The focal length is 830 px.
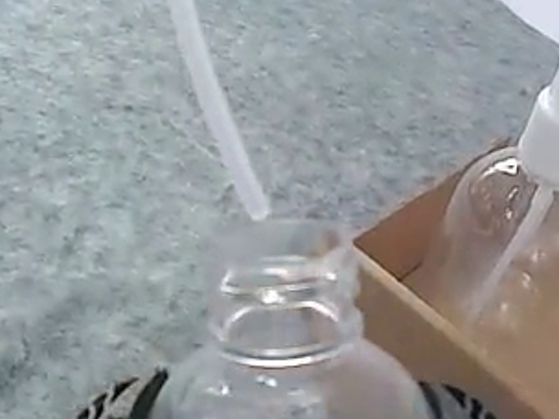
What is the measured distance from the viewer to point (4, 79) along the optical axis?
0.358 m

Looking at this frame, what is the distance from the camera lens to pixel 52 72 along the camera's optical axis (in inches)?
14.50

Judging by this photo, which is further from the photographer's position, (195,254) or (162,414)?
(195,254)

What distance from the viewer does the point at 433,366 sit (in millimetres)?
250

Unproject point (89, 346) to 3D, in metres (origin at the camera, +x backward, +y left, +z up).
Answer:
(-0.270, 0.061, -0.044)

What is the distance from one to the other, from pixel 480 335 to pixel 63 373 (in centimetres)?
14.4

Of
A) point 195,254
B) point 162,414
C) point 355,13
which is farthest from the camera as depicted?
point 355,13

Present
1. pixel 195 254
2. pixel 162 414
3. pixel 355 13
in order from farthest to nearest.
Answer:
pixel 355 13, pixel 195 254, pixel 162 414

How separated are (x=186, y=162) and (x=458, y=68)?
0.564ft

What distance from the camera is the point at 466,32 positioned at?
0.470 meters

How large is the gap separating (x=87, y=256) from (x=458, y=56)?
243 mm

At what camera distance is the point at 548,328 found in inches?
12.04

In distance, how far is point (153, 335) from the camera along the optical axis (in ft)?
0.910

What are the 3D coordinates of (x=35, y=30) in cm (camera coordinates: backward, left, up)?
(-38.7, 11.1, 8.2)

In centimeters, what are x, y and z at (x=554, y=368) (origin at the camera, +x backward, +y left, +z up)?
(-29.3, -9.7, -5.6)

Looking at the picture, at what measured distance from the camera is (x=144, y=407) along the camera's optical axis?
11.9 centimetres

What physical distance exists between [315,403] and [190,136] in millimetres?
250

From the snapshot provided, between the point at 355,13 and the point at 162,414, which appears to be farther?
the point at 355,13

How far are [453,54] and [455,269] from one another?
0.575 feet

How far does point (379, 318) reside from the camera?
0.260 m

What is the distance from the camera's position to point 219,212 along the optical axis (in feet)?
1.059
